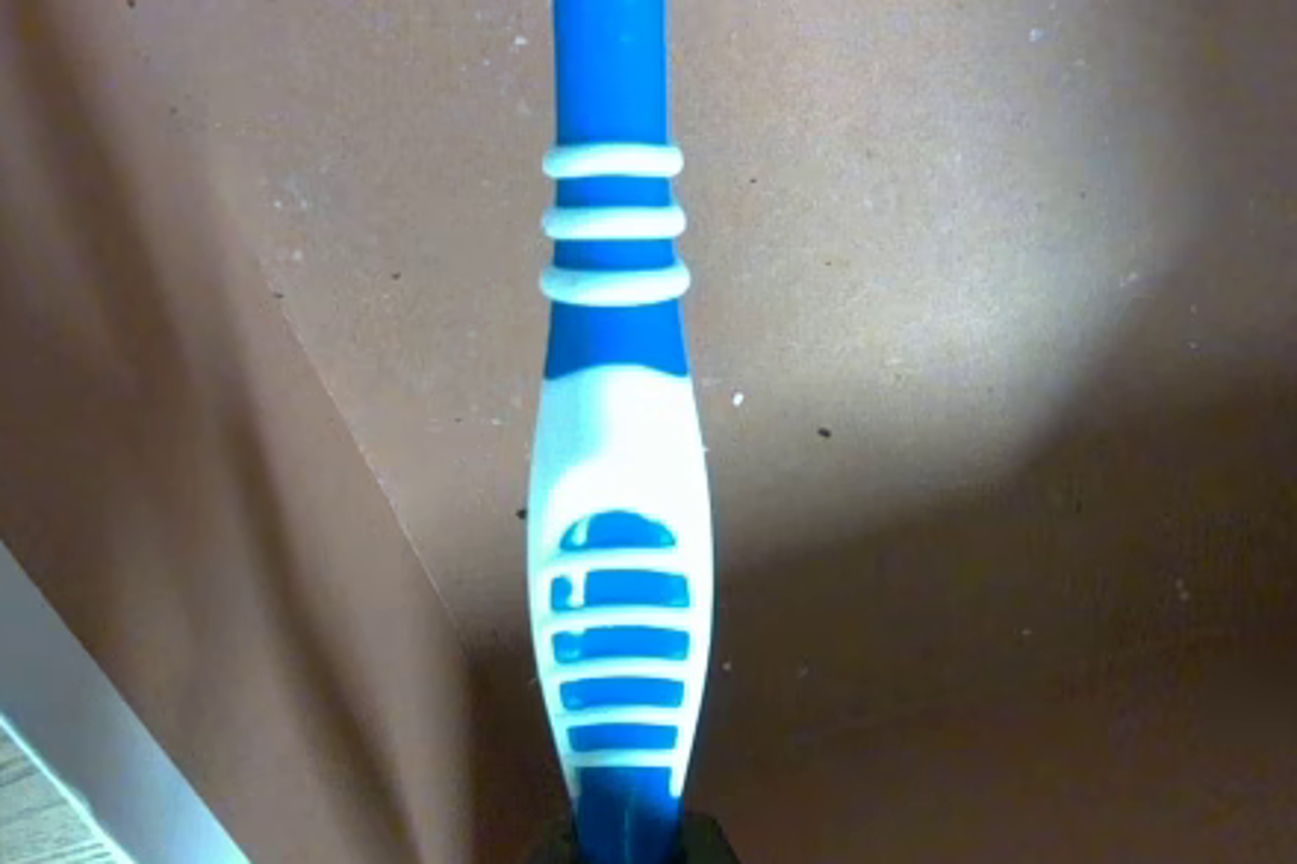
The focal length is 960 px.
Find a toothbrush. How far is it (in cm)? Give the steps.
Location: (620, 552)
Edge pixels: (529, 524), (708, 524)
Size in pixels = 708 - 529 = 179 px
Real size ≈ 1.5 cm
Depth = focal length * real size / size in pixels = 960 * 1.5 / 179 = 8.0 cm
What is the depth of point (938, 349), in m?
0.16
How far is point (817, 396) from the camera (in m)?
0.17
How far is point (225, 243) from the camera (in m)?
0.15
